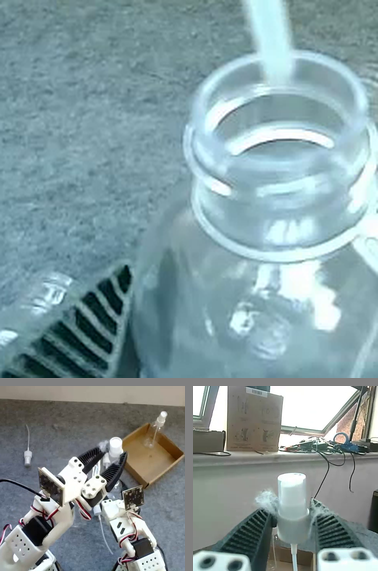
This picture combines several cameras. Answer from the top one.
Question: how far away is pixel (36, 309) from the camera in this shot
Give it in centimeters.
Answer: 24.6

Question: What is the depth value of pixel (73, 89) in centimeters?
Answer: 32.6

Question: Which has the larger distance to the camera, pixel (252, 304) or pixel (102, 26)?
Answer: pixel (102, 26)

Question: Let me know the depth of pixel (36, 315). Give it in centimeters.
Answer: 24.4

